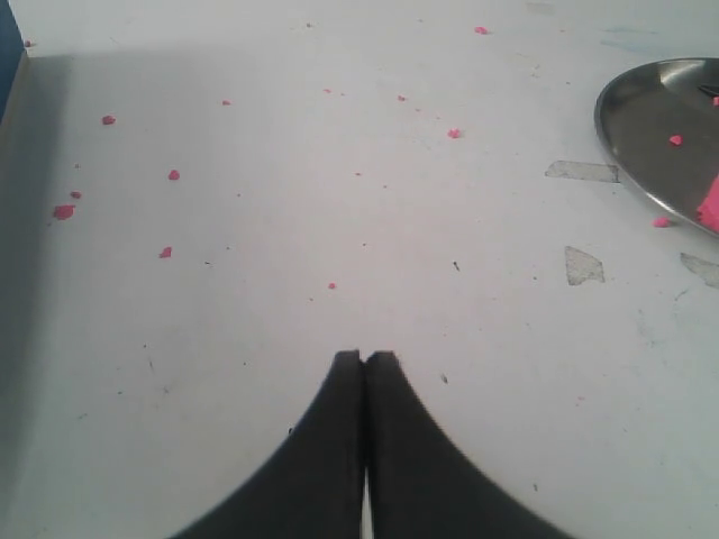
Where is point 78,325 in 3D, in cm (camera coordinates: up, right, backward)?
(-4.0, -14.0, -28.0)

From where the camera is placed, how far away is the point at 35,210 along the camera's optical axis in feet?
1.110

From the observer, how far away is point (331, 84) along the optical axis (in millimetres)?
461

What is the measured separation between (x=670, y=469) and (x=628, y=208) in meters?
0.177

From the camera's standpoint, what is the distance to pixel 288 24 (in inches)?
21.54

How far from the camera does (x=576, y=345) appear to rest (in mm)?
283

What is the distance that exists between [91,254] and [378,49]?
1.043ft

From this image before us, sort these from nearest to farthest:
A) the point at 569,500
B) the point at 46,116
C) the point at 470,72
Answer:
the point at 569,500 → the point at 46,116 → the point at 470,72

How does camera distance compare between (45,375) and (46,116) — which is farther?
(46,116)

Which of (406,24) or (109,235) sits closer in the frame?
(109,235)

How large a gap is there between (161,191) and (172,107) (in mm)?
103

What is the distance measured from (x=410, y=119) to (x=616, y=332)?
8.59 inches

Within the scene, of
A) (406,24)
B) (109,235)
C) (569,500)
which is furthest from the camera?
(406,24)

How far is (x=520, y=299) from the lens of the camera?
0.303 metres

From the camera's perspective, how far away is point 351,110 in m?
0.432

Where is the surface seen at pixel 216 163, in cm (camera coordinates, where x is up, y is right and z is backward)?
(5.5, -9.7, -37.8)

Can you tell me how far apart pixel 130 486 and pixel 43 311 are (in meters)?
0.111

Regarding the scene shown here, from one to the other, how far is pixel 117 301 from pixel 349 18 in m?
0.393

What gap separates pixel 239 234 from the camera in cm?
33.0

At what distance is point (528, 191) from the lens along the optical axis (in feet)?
1.211

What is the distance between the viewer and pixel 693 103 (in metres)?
0.450

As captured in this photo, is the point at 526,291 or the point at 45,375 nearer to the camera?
the point at 45,375

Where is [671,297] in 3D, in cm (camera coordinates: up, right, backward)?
(-2.9, 17.3, -30.8)
